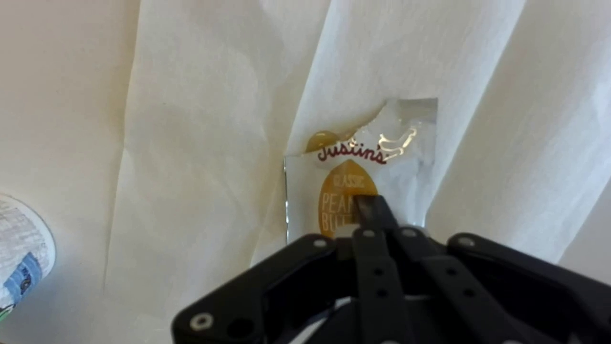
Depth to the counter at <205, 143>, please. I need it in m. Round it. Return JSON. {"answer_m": 0.18}
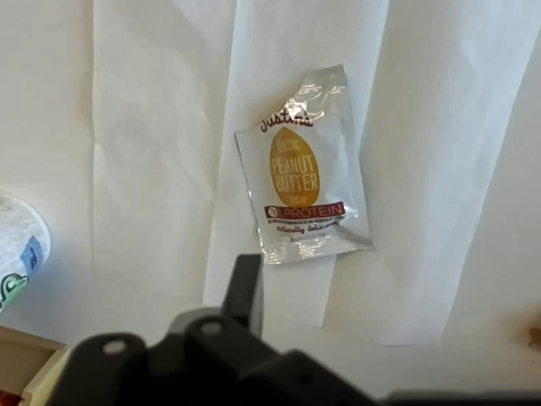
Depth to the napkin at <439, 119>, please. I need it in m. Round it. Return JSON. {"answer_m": 0.30}
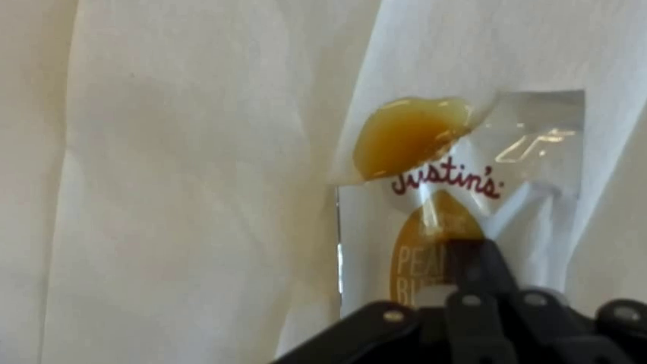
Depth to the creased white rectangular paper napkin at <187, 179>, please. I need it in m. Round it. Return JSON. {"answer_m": 0.18}
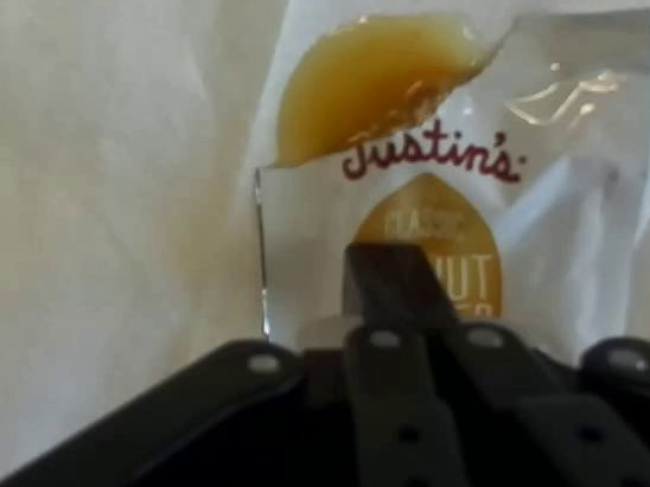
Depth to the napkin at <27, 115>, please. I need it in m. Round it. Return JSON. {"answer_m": 0.16}
